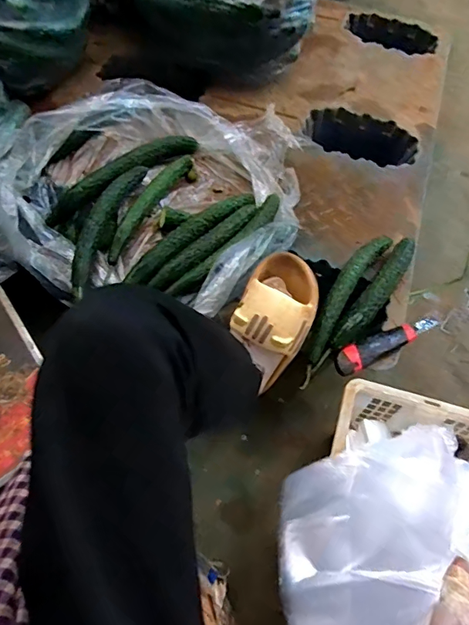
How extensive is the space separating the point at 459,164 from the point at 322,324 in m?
0.72

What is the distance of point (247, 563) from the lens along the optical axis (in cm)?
65.7

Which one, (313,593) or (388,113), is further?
(388,113)

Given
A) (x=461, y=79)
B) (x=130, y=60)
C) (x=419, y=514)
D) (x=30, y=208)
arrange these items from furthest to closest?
1. (x=461, y=79)
2. (x=130, y=60)
3. (x=30, y=208)
4. (x=419, y=514)

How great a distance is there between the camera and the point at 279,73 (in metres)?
0.98

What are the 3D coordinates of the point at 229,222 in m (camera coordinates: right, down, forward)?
(-0.009, -0.155, 0.760)

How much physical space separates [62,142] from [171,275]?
382 millimetres

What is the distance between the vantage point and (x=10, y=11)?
788 millimetres

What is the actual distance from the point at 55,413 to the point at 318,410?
2.017 feet

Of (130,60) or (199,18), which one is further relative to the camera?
(130,60)

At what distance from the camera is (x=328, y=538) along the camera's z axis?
1.662 feet

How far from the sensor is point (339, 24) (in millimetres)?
1153

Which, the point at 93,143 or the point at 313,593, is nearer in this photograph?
the point at 313,593

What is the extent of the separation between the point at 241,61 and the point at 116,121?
35.2 centimetres

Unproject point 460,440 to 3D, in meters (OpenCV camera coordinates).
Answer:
(0.329, 0.187, 0.641)

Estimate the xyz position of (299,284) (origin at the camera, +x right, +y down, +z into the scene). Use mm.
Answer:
(95, -41, 643)

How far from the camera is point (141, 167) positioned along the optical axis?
822 mm

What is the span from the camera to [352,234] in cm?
79.7

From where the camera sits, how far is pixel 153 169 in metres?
0.84

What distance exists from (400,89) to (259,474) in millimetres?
898

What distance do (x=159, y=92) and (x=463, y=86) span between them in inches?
33.47

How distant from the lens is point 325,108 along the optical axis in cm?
96.0

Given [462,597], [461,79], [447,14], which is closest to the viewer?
[462,597]
